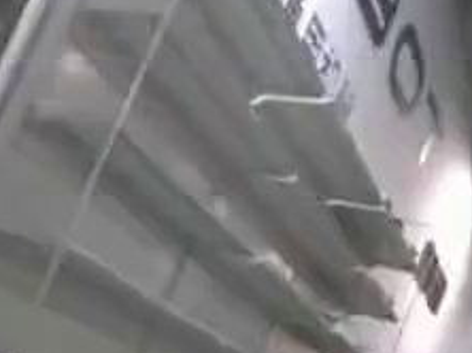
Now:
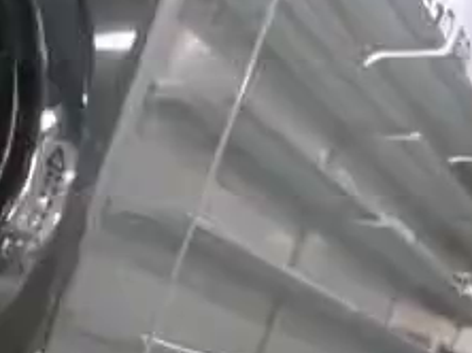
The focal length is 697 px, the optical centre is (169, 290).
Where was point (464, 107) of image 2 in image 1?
[342, 154]
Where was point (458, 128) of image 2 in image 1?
[335, 173]
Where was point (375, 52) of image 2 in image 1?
[260, 94]
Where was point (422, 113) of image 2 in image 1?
[302, 157]
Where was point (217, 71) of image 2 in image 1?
[100, 97]
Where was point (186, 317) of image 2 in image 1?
[54, 341]
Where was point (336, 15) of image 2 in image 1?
[224, 56]
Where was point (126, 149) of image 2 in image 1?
[0, 167]
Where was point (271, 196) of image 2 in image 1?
[149, 225]
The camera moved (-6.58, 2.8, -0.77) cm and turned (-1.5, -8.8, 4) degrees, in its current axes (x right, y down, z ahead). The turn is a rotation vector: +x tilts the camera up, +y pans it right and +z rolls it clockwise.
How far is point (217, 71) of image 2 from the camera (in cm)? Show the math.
Same point in image 1: (100, 97)
Lens distortion: small
Corrected for the turn = (100, 97) rotated by (1.5, 8.8, -4) degrees = (193, 80)
Parallax in x = 193 - 217 = -24 px
Pixels from centre = 193 - 169 = 24 px
Depth = (focal length * move right - pixels from centre * move ahead) / parallax = (697 * (-6.58) - 24 * (-0.77)) / (-24) = (-4586.26 - (-18.48)) / (-24) = -4567.78 / (-24) = 190.3 cm
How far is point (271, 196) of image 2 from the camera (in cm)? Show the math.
Same point in image 1: (149, 225)
Lens distortion: small
Corrected for the turn = (149, 225) rotated by (1.5, 8.8, -4) degrees = (251, 204)
Parallax in x = 251 - 271 = -20 px
Pixels from centre = 251 - 169 = 82 px
Depth = (focal length * move right - pixels from centre * move ahead) / parallax = (697 * (-6.58) - 82 * (-0.77)) / (-20) = (-4586.26 - (-63.14)) / (-20) = -4523.12 / (-20) = 226.2 cm
